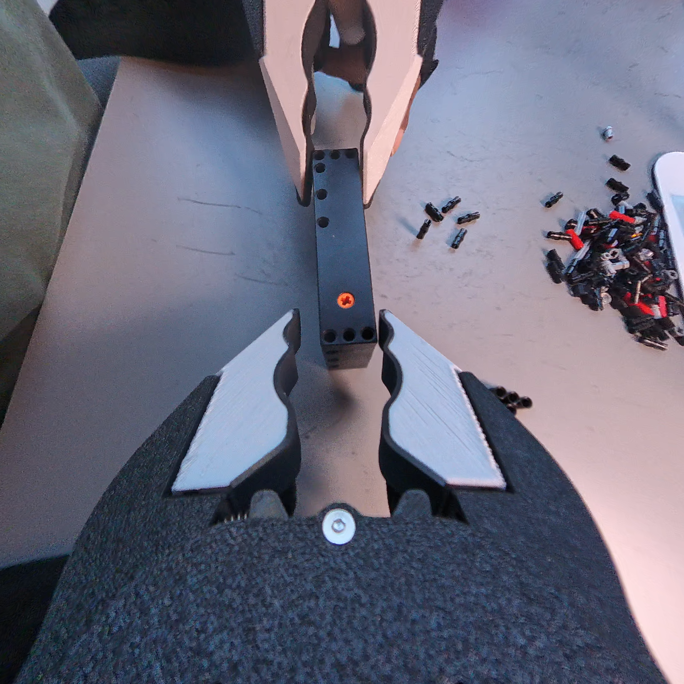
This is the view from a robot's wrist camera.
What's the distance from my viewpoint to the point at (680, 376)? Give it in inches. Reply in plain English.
7.5 in from the camera.
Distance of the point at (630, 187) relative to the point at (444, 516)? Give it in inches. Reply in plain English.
Around 12.5 in, point to point.
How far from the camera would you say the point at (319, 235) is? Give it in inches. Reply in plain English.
5.3 in.
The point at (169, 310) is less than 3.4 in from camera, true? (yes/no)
no
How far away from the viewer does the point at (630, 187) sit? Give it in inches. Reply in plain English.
9.2 in or so.
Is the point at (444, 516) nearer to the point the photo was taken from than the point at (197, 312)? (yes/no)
yes
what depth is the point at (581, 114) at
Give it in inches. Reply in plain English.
Looks like 10.0 in.
